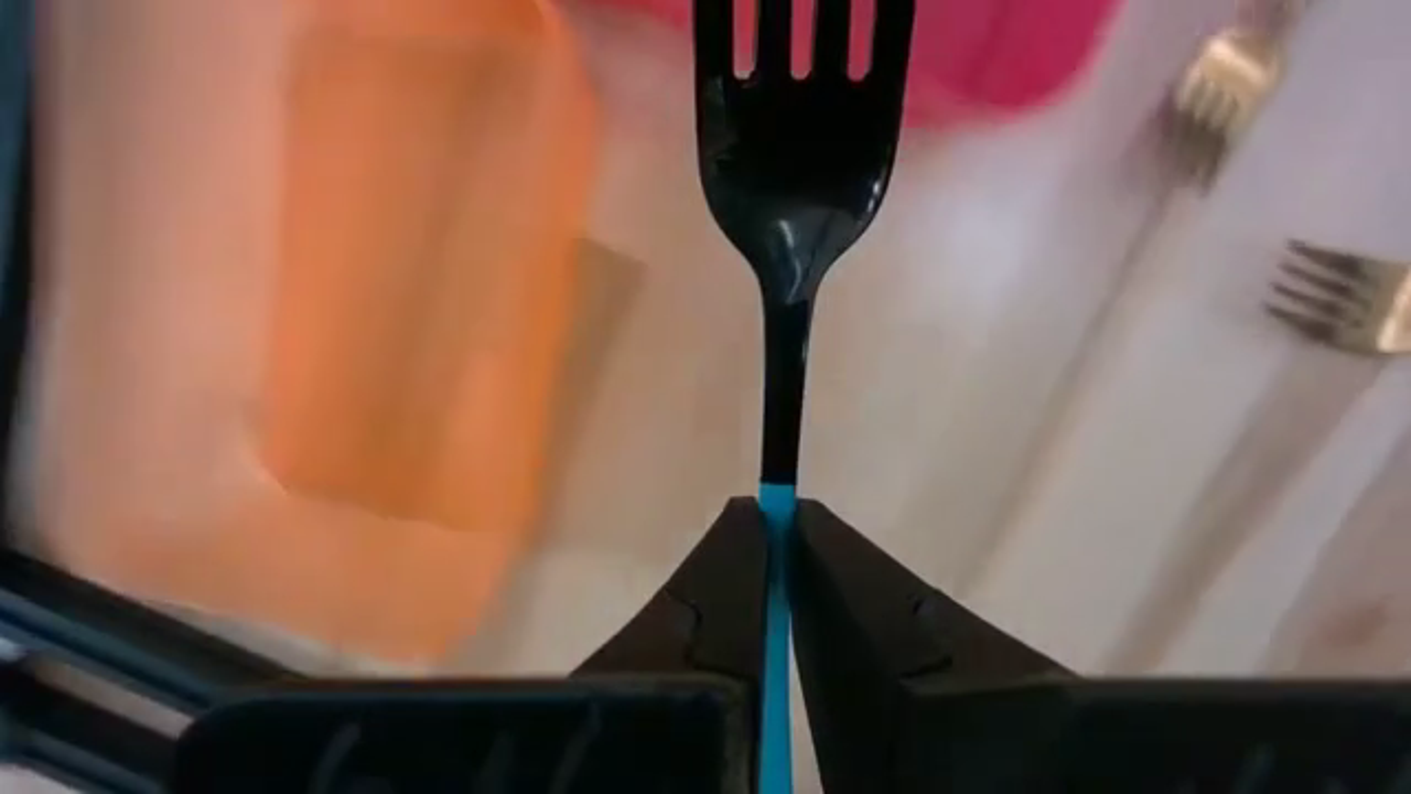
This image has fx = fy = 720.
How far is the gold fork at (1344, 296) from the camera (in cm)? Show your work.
Real size ≈ 2.7 cm
Endpoints: (1334, 345), (1353, 256)
Size in pixels = √((1353 - 1334)² + (345 - 256)²) = 91 px
Depth = focal length · real size / size in pixels = 720 · 2.7 / 91 = 21.4 cm
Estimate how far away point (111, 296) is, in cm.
26.2
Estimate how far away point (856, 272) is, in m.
0.23
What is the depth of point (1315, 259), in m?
0.21
